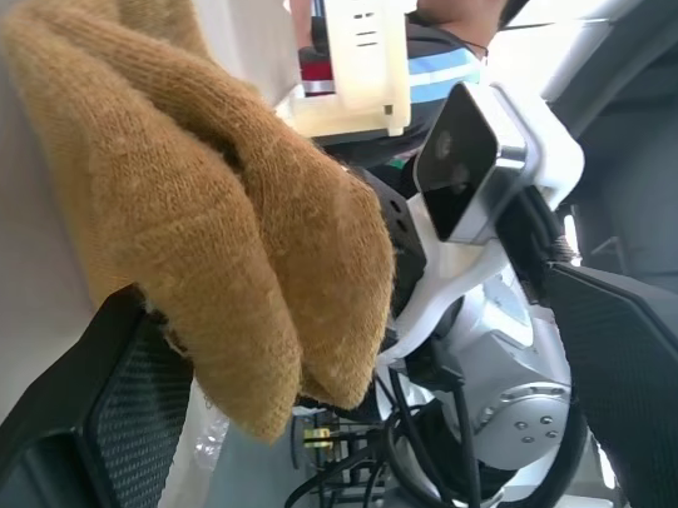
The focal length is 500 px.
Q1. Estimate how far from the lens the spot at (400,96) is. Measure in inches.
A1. approx. 13.2 in

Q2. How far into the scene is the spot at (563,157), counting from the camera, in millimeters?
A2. approx. 139 mm

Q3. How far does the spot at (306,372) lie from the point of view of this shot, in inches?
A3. approx. 3.3 in

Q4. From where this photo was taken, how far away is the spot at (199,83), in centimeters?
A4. approx. 8.0 cm

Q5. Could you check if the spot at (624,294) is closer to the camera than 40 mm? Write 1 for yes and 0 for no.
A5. 0

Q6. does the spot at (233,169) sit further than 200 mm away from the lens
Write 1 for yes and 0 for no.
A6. 0

